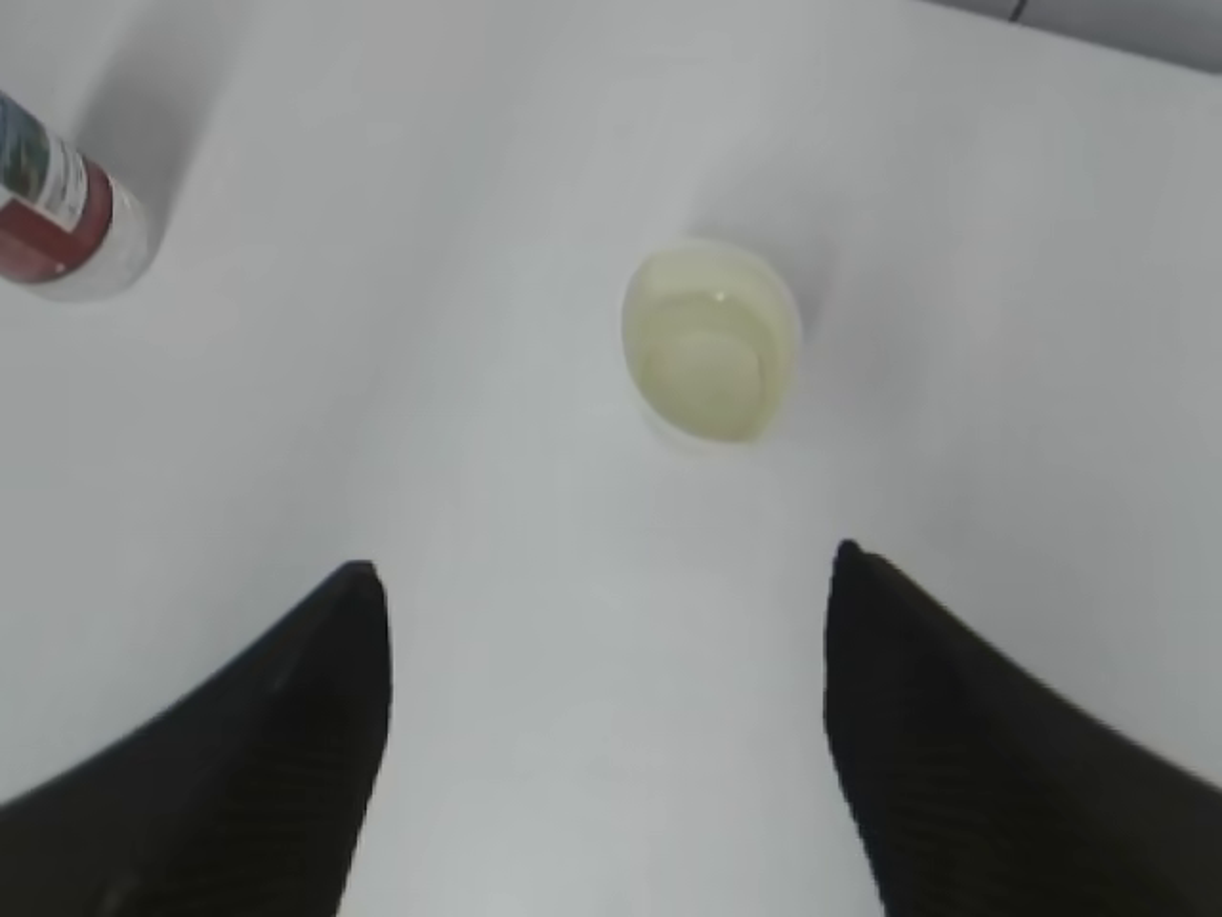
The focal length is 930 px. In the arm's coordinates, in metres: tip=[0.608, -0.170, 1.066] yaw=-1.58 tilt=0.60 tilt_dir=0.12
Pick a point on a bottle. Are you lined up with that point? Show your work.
Bottle: pixel (73, 228)
Spot straight below the gripper: (652, 591)
Gap right in the image ≈ -0.240 m
Gap up in the image ≈ 0.153 m
Image right, in the arm's axes = (cos(yaw), sin(yaw)) = (cos(-1.58), sin(-1.58)) = (-0.009, -1.000)
Image up, in the arm's axes = (-sin(yaw), cos(yaw)) = (1.000, -0.009)
Move = gap right × image right + gap up × image up = -0.240 × (-0.009, -1.000) + 0.153 × (1.000, -0.009) = (0.155, 0.239) m
New position = tip + move = (0.608, -0.170) + (0.155, 0.239) = (0.763, 0.069) m
Distance to move = √(0.155² + 0.239²) = 0.285 m
Lined up (within 0.02 m)? 0.285 ≥ 0.02, so no
